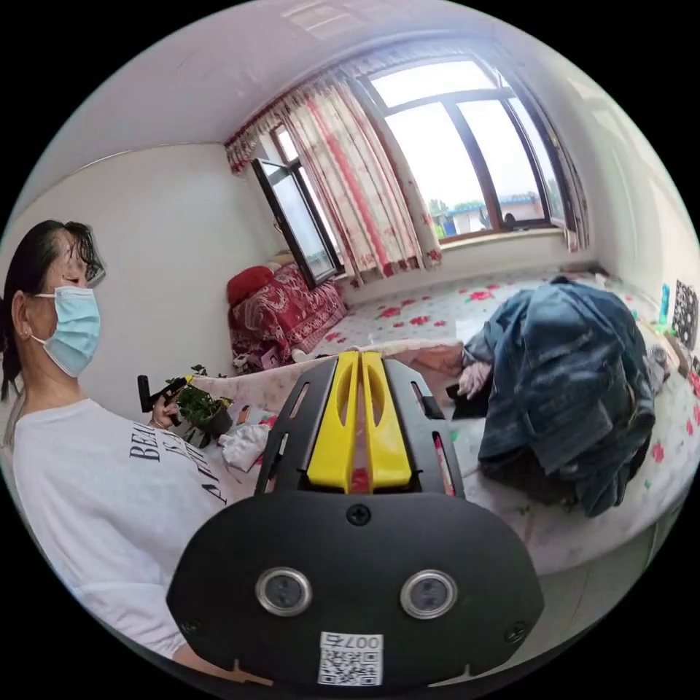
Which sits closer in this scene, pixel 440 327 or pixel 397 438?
pixel 397 438

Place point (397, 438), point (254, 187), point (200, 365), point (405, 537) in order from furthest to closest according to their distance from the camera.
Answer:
1. point (254, 187)
2. point (200, 365)
3. point (397, 438)
4. point (405, 537)

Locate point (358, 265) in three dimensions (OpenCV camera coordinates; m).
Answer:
(0.066, -0.925, 1.939)

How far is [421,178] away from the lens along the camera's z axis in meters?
1.405

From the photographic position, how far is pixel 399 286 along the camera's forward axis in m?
1.924

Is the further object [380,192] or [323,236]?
[323,236]

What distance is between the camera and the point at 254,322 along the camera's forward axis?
150.9cm

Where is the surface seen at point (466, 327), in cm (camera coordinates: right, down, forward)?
(68.3, -18.6, 110.7)

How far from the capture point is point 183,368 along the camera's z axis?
1286mm

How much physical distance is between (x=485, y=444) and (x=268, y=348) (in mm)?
1520

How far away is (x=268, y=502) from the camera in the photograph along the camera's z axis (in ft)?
0.151

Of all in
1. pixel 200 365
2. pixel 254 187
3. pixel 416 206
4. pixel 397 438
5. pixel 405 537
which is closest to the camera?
pixel 405 537

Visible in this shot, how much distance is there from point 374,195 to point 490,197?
43.74 inches

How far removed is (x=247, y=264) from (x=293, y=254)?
0.531 metres

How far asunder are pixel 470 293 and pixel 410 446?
1785 millimetres

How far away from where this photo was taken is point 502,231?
1.428 meters

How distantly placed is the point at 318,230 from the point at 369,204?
2.223 feet

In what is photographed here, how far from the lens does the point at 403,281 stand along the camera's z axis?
6.178 ft

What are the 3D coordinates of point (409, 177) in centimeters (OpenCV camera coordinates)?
(48.1, -150.3, 127.8)

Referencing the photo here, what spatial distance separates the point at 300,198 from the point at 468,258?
184.7cm

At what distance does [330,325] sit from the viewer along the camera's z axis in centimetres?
193.3

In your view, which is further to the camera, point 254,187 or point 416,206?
point 254,187

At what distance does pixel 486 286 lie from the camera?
4.846 ft
